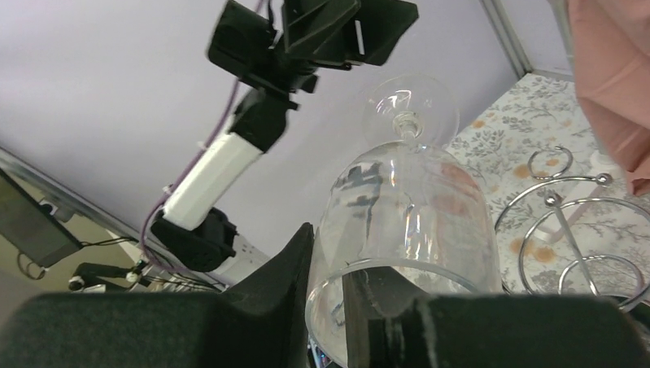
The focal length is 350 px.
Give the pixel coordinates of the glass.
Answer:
(410, 204)

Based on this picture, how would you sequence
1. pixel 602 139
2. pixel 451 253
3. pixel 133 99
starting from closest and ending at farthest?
pixel 451 253
pixel 602 139
pixel 133 99

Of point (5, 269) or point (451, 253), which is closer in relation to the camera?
point (451, 253)

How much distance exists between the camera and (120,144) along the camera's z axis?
788 mm

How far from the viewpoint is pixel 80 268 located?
4.318 feet

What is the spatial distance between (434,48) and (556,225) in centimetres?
51.2

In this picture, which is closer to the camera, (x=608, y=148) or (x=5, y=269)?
(x=608, y=148)

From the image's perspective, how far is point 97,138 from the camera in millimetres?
771

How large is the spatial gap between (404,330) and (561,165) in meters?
0.777

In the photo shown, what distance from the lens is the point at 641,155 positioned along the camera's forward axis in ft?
1.766

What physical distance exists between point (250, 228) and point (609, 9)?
832 millimetres

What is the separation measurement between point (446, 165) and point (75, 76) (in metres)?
0.828

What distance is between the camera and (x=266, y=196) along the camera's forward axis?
3.035 ft

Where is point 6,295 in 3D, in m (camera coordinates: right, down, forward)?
(-1.870, 0.653, 2.084)

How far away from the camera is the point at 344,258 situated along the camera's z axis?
10.4cm

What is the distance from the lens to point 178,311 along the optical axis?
0.032 meters

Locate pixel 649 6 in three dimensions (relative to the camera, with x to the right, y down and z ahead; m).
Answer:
(0.321, -0.176, 0.339)

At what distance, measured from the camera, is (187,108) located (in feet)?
2.594
